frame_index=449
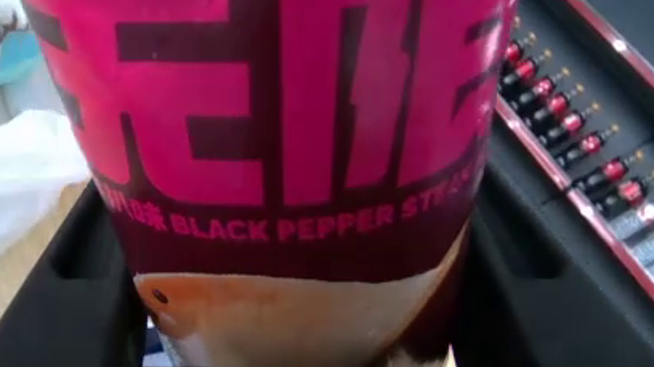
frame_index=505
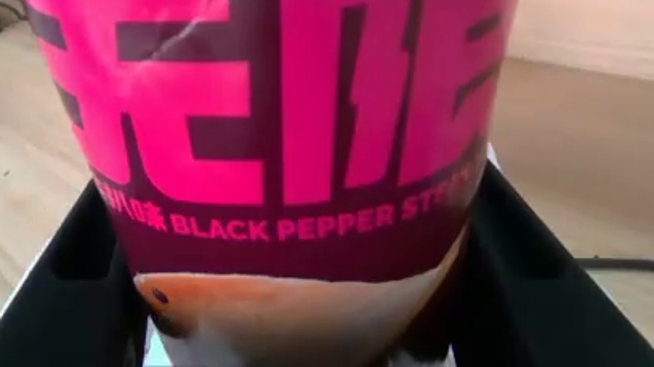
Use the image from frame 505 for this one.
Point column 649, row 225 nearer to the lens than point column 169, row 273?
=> no
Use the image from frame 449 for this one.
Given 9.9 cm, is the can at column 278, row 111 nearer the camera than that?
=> yes
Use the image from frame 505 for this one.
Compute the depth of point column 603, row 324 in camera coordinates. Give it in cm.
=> around 7.9 cm
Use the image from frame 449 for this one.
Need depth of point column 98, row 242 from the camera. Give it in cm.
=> around 8.6 cm
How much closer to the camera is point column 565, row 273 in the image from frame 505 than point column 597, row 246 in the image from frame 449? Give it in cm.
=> 182.5 cm
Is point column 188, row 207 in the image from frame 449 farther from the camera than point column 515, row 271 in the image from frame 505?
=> no
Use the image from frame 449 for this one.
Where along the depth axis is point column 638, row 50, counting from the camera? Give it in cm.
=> around 201.7 cm
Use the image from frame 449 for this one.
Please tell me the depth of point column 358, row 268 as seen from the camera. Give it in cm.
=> around 7.1 cm
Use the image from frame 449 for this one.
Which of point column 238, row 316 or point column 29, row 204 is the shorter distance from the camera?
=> point column 238, row 316
